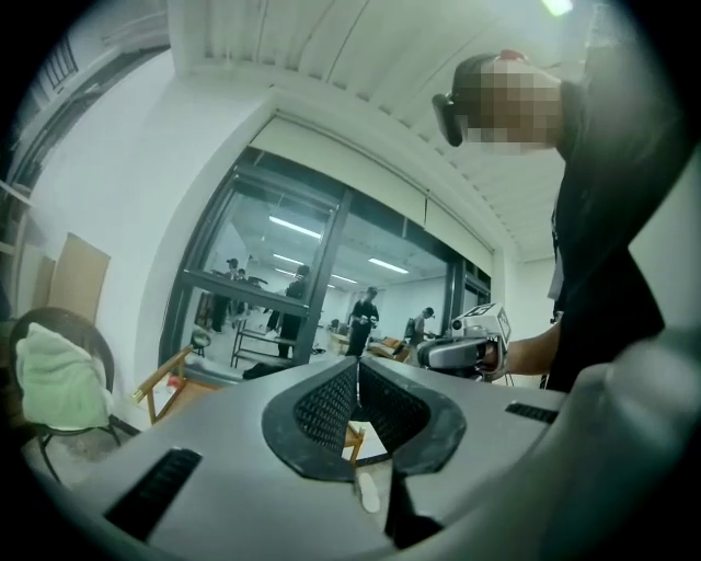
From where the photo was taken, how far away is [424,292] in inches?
70.27

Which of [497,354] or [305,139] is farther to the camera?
[305,139]

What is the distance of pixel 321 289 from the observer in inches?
41.61

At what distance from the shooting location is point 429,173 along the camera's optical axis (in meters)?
1.374

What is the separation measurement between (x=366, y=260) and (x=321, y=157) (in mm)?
952

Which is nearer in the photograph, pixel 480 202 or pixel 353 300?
pixel 353 300

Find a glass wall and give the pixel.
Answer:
(274,274)

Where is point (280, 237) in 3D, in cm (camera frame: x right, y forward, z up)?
(-53.8, 113.4, 30.4)

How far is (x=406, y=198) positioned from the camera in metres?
1.465

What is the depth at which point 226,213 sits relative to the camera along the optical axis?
974 millimetres

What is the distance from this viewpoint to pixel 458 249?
175.5cm

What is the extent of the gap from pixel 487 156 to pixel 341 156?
149.0cm

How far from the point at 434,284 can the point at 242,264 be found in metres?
1.977

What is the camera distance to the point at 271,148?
0.952 m

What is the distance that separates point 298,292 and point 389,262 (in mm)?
928

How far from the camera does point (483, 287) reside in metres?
2.056

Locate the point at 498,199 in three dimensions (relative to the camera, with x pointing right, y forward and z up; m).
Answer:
(1.889, 1.608, 1.024)

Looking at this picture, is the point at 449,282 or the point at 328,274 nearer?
the point at 328,274
